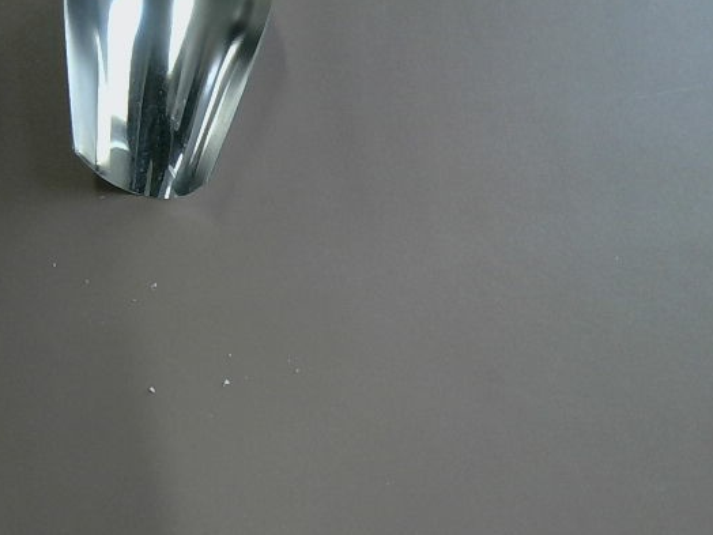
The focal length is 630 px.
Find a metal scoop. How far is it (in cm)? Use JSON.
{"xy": [165, 36], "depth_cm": 30.3}
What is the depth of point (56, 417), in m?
0.33
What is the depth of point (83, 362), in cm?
33.2
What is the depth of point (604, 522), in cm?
34.6
